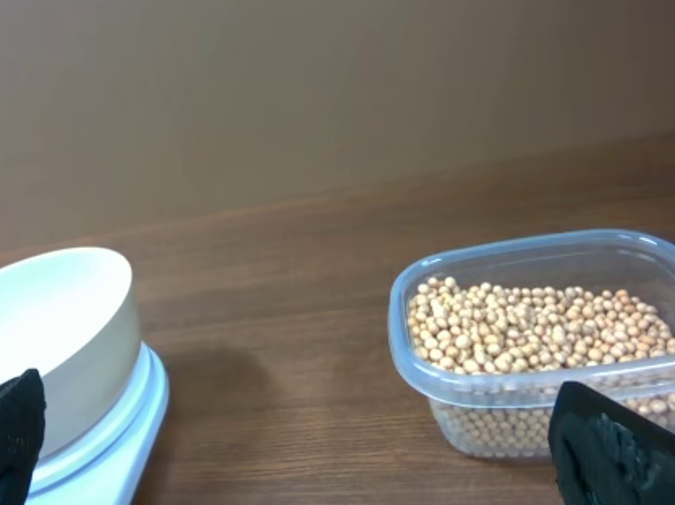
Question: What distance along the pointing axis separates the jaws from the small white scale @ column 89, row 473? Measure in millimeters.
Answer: 140 millimeters.

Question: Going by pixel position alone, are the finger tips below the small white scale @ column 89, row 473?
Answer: No.

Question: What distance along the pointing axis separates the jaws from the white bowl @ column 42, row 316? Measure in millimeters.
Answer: 255 millimeters.

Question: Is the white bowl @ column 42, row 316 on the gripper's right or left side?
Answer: Left.

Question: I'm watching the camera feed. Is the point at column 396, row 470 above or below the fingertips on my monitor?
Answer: Below.

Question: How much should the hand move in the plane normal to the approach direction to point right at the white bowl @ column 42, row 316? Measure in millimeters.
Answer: Left: 196 millimeters, down: 165 millimeters.

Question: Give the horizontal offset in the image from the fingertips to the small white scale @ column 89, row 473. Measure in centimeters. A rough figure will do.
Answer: Left: 12 centimeters.

